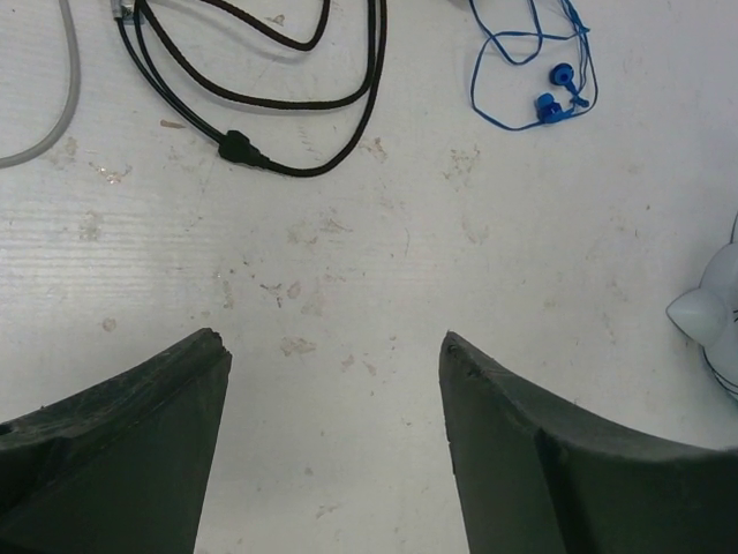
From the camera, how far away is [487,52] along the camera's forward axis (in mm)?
369

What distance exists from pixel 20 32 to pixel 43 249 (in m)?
0.10

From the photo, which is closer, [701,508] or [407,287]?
[701,508]

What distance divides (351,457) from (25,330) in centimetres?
19.0

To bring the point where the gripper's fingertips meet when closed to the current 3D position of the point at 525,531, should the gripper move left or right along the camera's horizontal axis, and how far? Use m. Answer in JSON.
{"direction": "right", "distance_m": 0.035}

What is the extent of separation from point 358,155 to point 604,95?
0.805 ft

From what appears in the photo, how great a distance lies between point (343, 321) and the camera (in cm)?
30.5

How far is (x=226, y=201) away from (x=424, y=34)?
7.22 inches

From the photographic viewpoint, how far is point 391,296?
32.1cm

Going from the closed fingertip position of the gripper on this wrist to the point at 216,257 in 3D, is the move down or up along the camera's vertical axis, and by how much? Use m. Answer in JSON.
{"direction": "up", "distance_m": 0.029}

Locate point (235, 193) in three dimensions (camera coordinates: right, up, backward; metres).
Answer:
(-0.075, 0.047, -0.278)

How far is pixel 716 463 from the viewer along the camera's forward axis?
41mm

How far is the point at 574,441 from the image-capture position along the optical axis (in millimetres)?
70

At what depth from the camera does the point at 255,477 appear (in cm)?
27.5

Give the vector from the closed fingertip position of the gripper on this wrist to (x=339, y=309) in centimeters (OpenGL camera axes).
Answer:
(-0.6, -0.1, -15.5)

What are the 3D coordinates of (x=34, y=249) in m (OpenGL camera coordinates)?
(-0.161, 0.013, -0.230)

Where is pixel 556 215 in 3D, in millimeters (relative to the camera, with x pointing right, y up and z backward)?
(145, 48, -394)

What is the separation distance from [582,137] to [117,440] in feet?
1.38

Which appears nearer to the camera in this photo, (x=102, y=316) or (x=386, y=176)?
(x=102, y=316)

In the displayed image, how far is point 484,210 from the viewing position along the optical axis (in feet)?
1.18

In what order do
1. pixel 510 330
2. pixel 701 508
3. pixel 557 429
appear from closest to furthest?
1. pixel 701 508
2. pixel 557 429
3. pixel 510 330

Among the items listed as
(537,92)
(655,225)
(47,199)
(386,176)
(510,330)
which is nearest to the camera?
(47,199)

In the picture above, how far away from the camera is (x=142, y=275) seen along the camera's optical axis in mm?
253

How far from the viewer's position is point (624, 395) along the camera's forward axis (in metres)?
0.42

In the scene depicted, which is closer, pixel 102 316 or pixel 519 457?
pixel 519 457

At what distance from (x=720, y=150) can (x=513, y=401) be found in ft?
1.77

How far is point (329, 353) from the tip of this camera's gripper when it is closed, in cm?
15.3
